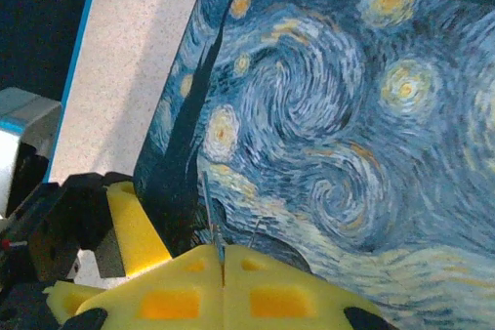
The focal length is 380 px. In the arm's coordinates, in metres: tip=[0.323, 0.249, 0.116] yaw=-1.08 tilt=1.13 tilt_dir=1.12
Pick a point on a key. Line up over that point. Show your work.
Key: at (213, 223)
Where the gripper would land: (306, 265)
Offset right in the picture ≈ -0.045 m
Offset up in the picture ≈ 0.016 m
Picture right, in the arm's axes = (cos(yaw), sin(yaw)) = (cos(-1.08), sin(-1.08)) = (0.471, -0.882)
Picture up, in the arm's axes = (-sin(yaw), cos(yaw)) = (0.882, 0.471)
Move = offset right × picture right + offset up × picture up = -0.045 × (0.471, -0.882) + 0.016 × (0.882, 0.471) = (-0.007, 0.047) m
Target = tip + move = (0.323, 0.249) + (-0.007, 0.047) = (0.316, 0.296) m
Length of the move = √((-0.007)² + 0.047²) = 0.048 m
Lined up to begin with (within 0.02 m)? 0.048 ≥ 0.02, so no
